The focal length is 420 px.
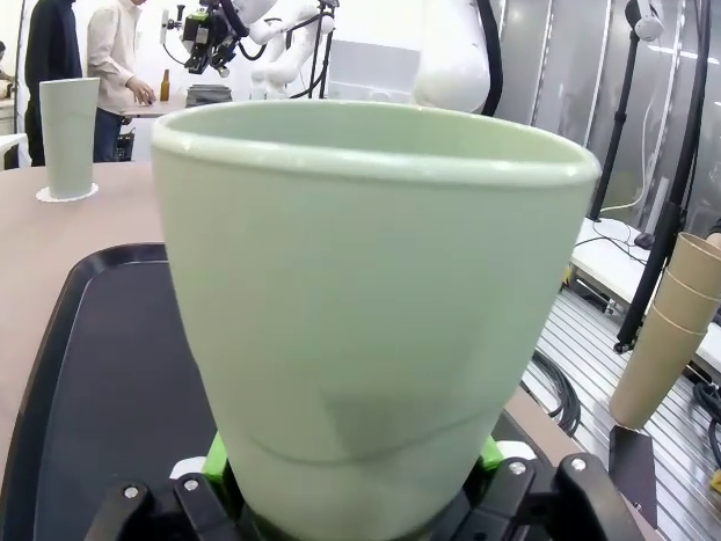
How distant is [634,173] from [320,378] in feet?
8.71

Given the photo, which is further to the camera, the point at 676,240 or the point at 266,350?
the point at 676,240

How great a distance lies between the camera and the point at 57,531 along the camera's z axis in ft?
0.39

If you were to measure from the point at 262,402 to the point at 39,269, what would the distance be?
390 mm

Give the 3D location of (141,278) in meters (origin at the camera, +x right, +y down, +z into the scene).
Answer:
(-0.188, 0.006, 0.329)

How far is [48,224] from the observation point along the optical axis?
1.391ft

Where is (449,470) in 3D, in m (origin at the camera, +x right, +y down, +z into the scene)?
(0.020, 0.045, 0.086)

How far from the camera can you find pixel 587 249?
840 millimetres

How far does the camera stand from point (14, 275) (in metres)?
0.30

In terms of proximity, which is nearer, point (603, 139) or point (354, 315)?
point (354, 315)

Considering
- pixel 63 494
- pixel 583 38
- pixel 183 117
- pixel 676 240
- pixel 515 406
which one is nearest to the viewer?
pixel 183 117

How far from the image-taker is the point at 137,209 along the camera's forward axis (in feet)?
1.70

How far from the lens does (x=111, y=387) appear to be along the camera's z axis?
21.0 cm

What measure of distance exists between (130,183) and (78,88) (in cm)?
24.0

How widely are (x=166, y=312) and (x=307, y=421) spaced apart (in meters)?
0.26

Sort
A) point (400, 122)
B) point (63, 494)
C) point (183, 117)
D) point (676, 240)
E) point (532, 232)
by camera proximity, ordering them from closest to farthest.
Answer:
1. point (532, 232)
2. point (183, 117)
3. point (400, 122)
4. point (63, 494)
5. point (676, 240)

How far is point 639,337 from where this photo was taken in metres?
0.44

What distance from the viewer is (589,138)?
2.33m

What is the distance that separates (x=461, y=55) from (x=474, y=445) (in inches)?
21.41

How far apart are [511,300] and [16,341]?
32.0 centimetres

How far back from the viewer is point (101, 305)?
0.923 feet

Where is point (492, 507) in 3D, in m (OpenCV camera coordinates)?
(0.030, 0.054, 0.083)
